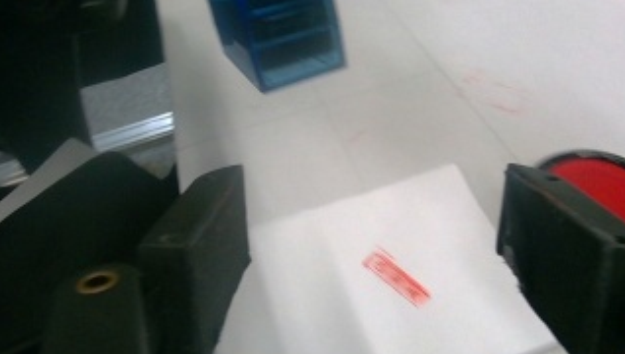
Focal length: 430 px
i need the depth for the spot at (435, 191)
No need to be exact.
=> 10 inches
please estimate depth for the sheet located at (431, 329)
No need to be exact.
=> 8 inches
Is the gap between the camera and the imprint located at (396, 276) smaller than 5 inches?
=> no
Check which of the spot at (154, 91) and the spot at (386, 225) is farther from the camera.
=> the spot at (154, 91)
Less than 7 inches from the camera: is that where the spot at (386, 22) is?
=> no
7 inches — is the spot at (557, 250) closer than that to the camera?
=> yes
